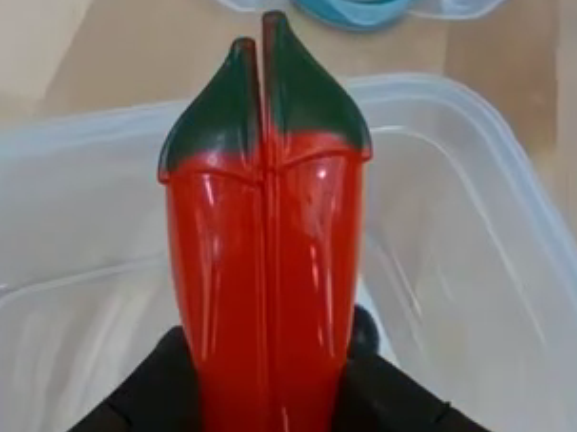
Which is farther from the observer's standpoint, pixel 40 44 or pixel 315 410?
pixel 40 44

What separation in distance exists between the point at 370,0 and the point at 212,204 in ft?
0.667

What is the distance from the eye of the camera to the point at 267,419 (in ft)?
0.268

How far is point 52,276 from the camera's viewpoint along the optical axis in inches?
7.13

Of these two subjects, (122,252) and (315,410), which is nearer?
(315,410)

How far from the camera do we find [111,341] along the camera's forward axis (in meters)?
0.177

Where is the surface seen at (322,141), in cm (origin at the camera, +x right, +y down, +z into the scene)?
(0.4, -0.9, 7.9)

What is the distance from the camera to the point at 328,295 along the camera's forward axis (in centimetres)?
8.1

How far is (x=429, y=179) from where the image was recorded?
0.211m

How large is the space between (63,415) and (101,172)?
0.070 meters

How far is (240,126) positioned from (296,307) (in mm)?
24

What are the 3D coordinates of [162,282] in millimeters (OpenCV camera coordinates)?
(-40, 21, 189)

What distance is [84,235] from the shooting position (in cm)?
18.8

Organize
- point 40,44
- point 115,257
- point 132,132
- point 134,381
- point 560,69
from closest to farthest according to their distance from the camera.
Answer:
point 134,381 → point 132,132 → point 115,257 → point 40,44 → point 560,69

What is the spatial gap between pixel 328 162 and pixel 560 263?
0.353 feet

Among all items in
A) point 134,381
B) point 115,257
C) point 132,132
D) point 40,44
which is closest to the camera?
point 134,381

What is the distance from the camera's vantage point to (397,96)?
0.180 metres

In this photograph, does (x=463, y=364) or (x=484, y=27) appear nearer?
(x=463, y=364)

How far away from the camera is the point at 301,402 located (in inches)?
3.23

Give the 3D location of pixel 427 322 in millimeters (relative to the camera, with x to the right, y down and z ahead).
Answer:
(44, 35, 207)

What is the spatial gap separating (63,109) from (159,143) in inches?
2.51

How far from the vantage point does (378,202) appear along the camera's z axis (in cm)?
22.3
